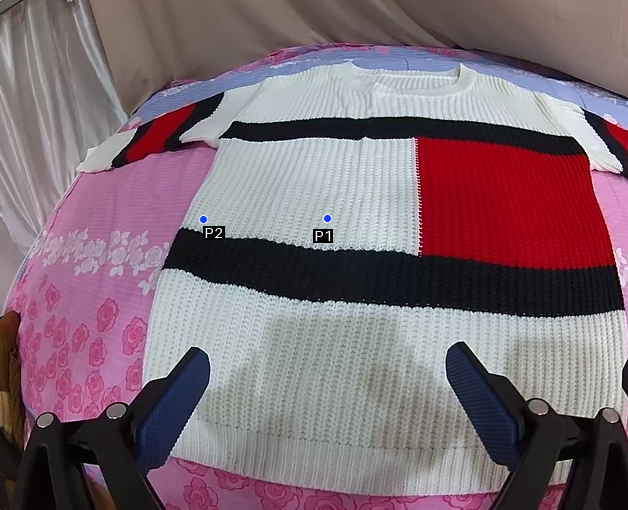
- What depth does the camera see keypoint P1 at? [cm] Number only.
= 25.5
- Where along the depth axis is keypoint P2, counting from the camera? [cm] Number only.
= 27.4
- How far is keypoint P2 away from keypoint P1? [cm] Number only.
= 12.1
